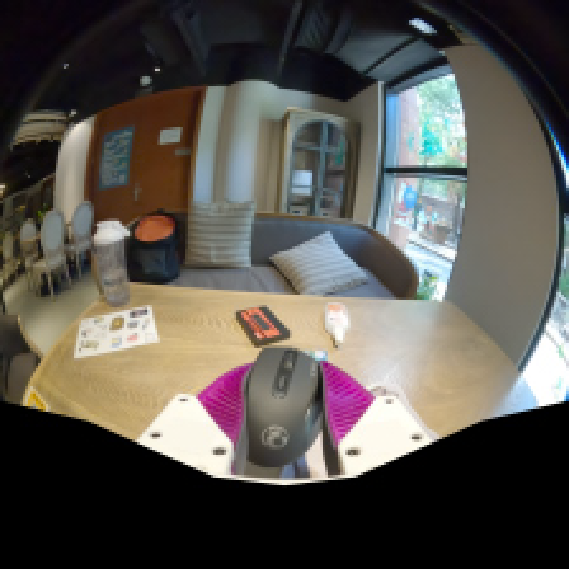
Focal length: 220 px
the surface at (270, 407) camera range: 0.1 m
the surface at (425, 295) vs the surface at (171, 257) closest: the surface at (171, 257)
farthest of the surface at (140, 201) and the surface at (204, 283): the surface at (140, 201)
range the surface at (425, 295) to the surface at (260, 224): 1.4 m
depth separation the surface at (217, 354) to the surface at (260, 224): 1.0 m
Euclidean distance the surface at (217, 354) to the surface at (270, 407): 0.3 m
distance from the surface at (171, 257) to the surface at (140, 201): 2.1 m
